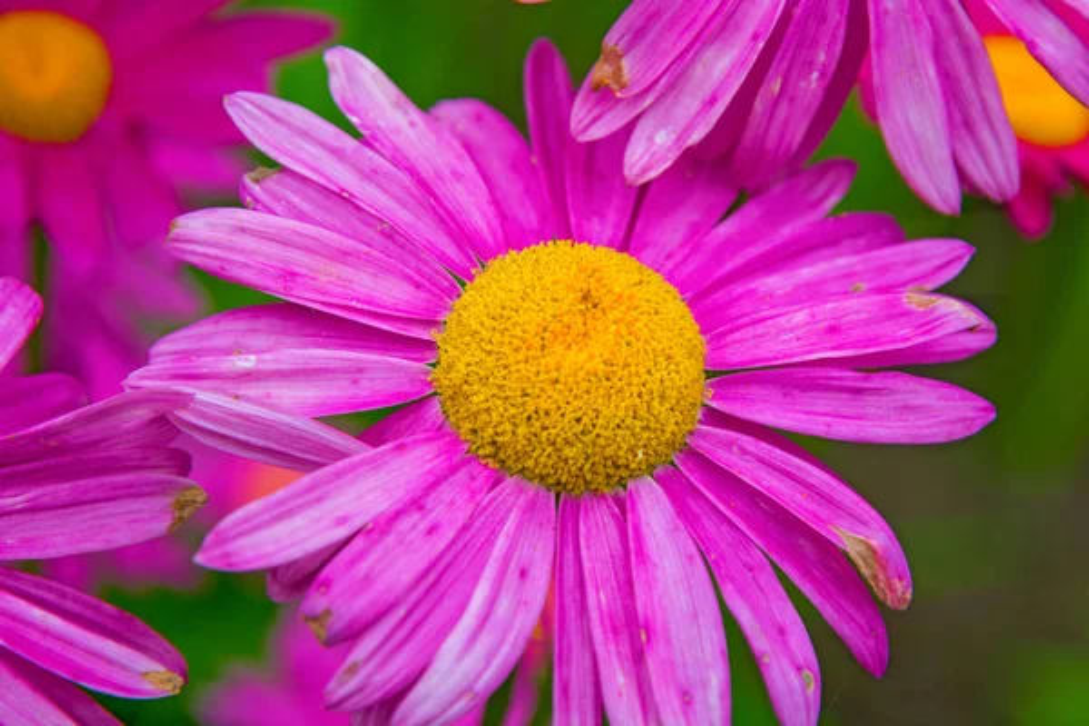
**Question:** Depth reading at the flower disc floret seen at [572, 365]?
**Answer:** approximately 6 in

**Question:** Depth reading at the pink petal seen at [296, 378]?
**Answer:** approximately 5 in

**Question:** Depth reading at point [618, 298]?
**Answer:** approximately 6 in

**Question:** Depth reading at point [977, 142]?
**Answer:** approximately 6 in

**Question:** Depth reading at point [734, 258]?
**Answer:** approximately 6 in

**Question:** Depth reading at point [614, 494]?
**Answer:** approximately 6 in

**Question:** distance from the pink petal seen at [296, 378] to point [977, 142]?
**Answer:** approximately 2 in

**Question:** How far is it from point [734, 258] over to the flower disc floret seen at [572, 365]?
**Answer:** approximately 1 in

